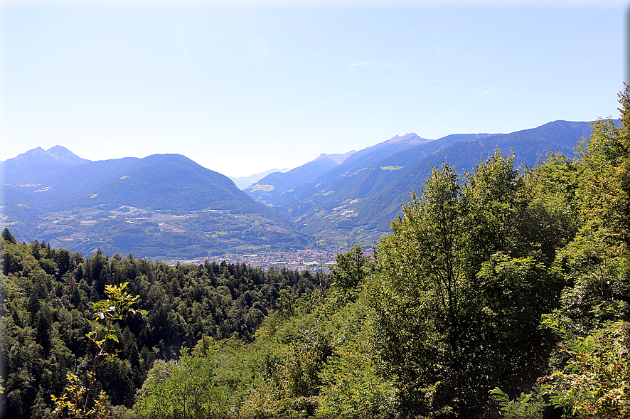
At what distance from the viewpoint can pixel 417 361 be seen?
17.9 meters

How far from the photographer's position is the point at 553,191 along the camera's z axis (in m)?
26.7

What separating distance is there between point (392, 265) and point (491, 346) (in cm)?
717

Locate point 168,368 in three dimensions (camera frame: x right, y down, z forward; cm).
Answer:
(-2930, 3184, 6345)

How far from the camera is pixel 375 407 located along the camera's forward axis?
1716 centimetres

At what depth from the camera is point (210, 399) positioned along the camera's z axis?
2286cm

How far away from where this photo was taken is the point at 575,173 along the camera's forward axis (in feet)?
81.6

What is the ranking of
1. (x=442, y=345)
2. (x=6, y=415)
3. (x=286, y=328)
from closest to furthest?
(x=442, y=345)
(x=286, y=328)
(x=6, y=415)

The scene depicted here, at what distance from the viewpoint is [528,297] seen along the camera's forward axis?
1763cm

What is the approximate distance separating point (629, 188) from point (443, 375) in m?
13.0

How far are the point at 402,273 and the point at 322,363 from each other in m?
15.0

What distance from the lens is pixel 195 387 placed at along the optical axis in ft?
72.2

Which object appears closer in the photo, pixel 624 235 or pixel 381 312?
pixel 624 235

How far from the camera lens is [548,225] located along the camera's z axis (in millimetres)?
20226

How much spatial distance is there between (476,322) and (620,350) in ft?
32.7

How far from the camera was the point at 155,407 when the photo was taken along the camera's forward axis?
901 inches

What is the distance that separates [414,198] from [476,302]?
23.3ft

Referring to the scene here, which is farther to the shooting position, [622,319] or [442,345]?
[442,345]

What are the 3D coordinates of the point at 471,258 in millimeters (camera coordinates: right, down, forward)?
(9135, 2880, 18621)

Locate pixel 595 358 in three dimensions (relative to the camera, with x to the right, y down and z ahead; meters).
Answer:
(7.24, 3.86, 8.21)

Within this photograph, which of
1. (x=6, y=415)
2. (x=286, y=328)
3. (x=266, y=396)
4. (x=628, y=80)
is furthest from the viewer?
(x=6, y=415)

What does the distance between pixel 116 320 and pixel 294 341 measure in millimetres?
34798
